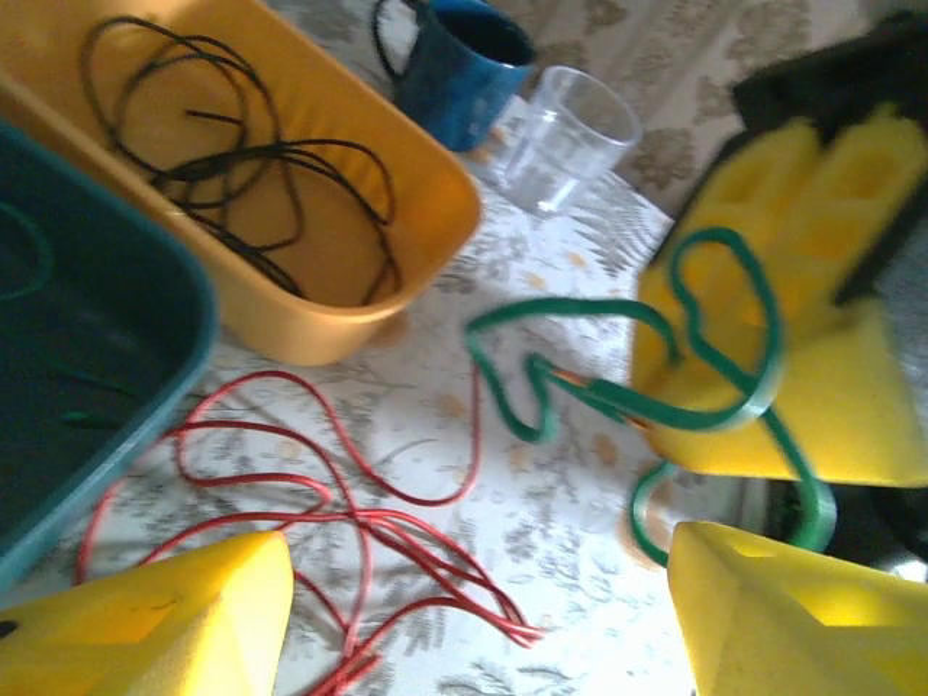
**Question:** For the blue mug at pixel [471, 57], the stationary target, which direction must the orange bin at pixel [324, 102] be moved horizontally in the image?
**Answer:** right

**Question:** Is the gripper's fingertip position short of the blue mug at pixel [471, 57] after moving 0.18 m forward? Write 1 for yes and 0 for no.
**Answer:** 1

